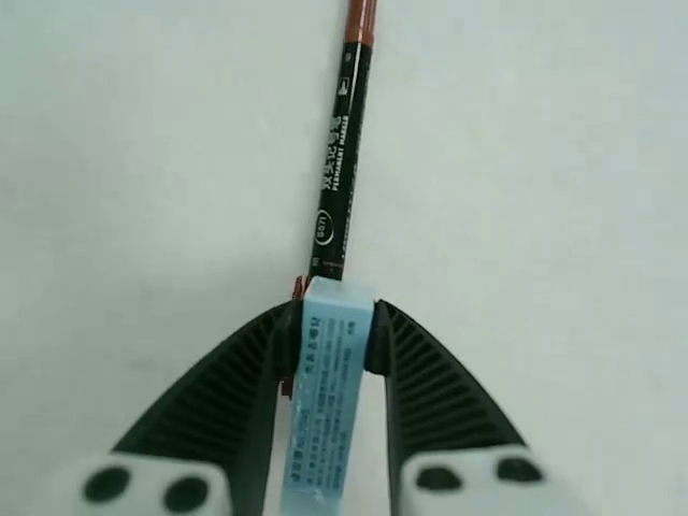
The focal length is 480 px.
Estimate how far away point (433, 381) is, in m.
0.102
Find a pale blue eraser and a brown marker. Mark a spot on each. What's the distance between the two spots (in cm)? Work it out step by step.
Pale blue eraser: at (325, 399), depth ≈ 13.0 cm
Brown marker: at (342, 161), depth ≈ 16.1 cm
Difference in the image plane ≈ 7.0 cm
Depth difference = 16.1 - 13.0 = 3.1 cm
Straight-line distance = √(difference in the image plane² + depth difference²) = √(7.0² + 3.1²) = 7.7 cm
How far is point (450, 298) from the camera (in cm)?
16.7
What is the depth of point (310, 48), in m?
0.175
